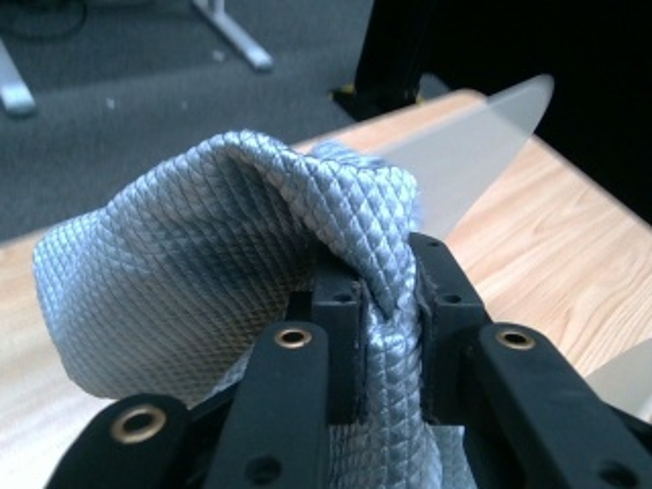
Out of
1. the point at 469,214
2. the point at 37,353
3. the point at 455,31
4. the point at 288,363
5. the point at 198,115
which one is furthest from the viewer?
the point at 198,115

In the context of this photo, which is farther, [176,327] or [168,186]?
[176,327]

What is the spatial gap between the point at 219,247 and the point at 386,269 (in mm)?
39

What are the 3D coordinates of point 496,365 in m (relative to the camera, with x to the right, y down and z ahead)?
(0.025, 0.018, 0.065)

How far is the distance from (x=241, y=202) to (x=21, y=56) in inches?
62.73

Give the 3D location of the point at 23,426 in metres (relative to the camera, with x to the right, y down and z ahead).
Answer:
(-0.142, 0.086, 0.209)

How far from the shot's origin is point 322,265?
0.295 feet

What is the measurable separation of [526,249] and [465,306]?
0.31 metres

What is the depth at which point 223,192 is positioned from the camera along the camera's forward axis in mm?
93

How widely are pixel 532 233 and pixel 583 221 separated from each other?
66mm

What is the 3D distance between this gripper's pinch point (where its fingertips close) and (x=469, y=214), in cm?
27.7

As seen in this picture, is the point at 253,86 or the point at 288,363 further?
the point at 253,86

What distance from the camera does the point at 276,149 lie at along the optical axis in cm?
8.5

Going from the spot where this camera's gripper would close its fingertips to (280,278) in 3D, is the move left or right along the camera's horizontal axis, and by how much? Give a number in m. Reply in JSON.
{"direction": "left", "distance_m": 0.023}

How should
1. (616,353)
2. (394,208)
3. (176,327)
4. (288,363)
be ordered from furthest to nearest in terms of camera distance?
(616,353), (176,327), (394,208), (288,363)

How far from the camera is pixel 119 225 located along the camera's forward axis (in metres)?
0.10

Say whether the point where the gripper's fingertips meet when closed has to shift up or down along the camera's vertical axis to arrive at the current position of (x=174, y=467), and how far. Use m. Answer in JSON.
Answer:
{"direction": "down", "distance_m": 0.020}

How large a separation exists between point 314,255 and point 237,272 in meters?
0.02

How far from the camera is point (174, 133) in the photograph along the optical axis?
1.24 m

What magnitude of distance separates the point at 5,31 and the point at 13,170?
0.61 m

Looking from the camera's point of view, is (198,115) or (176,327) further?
(198,115)

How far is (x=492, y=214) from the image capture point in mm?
373

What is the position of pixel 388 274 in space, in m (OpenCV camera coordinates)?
(0.012, 0.006, 0.086)

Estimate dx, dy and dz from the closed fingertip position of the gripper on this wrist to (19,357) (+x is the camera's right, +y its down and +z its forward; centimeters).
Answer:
(-16.8, 5.0, 11.4)

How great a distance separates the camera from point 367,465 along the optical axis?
0.277ft

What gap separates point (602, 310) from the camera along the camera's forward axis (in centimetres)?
33.3

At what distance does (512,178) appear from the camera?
411mm
